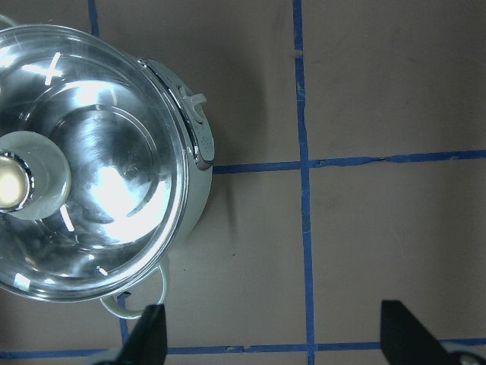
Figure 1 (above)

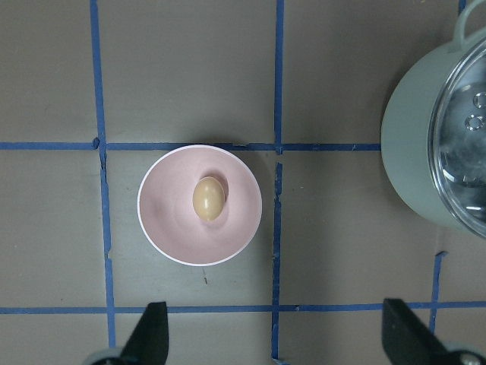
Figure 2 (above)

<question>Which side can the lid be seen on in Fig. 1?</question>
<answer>left</answer>
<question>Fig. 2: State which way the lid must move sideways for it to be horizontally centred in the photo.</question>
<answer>left</answer>
